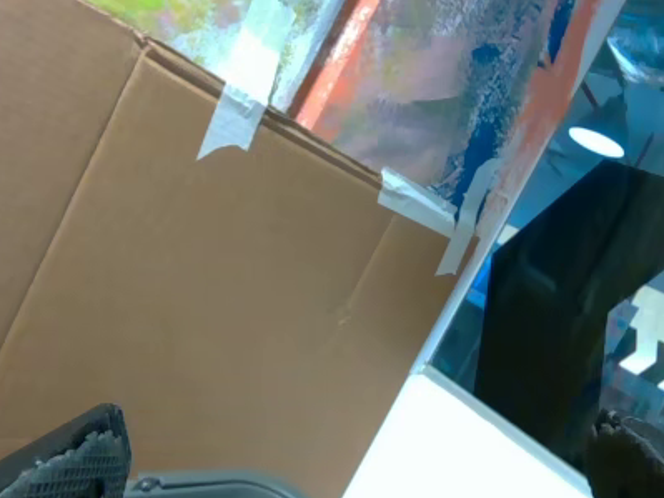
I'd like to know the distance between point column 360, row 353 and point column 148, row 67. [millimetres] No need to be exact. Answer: distance from point column 360, row 353 to point column 148, row 67 is roughly 489 millimeters
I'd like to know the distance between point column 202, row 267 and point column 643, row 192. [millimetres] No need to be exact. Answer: distance from point column 202, row 267 to point column 643, row 192 is roughly 612 millimeters
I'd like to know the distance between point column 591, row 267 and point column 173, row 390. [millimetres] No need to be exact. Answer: distance from point column 591, row 267 to point column 173, row 390 is roughly 590 millimeters
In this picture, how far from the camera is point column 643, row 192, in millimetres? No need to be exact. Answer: Point column 643, row 192 sits 745 millimeters from the camera.
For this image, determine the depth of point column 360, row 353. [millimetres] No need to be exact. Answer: Point column 360, row 353 is at a depth of 785 millimeters.
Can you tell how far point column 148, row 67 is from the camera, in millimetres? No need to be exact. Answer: Relative to the camera, point column 148, row 67 sits at a depth of 453 millimeters.
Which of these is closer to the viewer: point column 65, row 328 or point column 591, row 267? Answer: In the depth comparison of point column 65, row 328 and point column 591, row 267, the closer one is point column 65, row 328.
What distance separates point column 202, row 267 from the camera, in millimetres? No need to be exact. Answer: Judging by eye, point column 202, row 267 is 561 millimeters from the camera.
